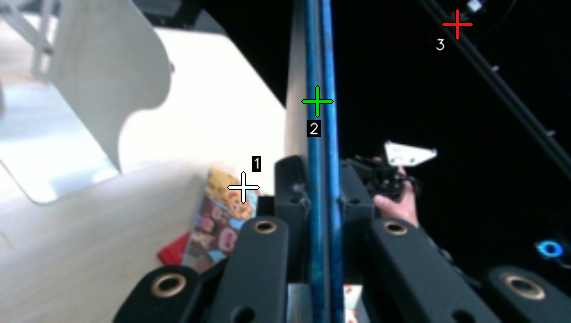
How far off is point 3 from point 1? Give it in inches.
43 inches.
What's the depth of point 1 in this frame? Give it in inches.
16 inches.
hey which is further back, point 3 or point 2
Point 3.
